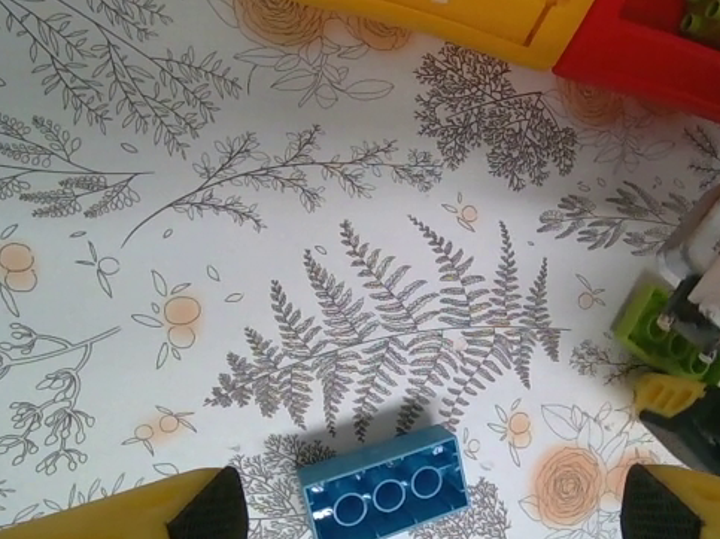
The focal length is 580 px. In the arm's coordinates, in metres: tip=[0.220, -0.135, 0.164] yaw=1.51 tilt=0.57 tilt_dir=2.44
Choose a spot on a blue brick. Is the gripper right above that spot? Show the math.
Blue brick: pixel (382, 493)
Going straight down, the gripper lands at: (296, 365)
Gap right in the image ≈ 0.031 m
Gap up in the image ≈ -0.050 m
Image right, in the arm's axes = (cos(yaw), sin(yaw)) = (cos(1.51), sin(1.51)) = (0.061, 0.998)
Image up, in the arm's axes = (-sin(yaw), cos(yaw)) = (-0.998, 0.061)
Move = gap right · image right + gap up · image up = 0.031 · (0.061, 0.998) + (-0.050) · (-0.998, 0.061) = (0.052, 0.028) m
New position = tip + move = (0.220, -0.135) + (0.052, 0.028) = (0.272, -0.107) m
Length of the move = √(0.052² + 0.028²) = 0.059 m
Lined up (within 0.02 m)? 0.059 ≥ 0.02, so no
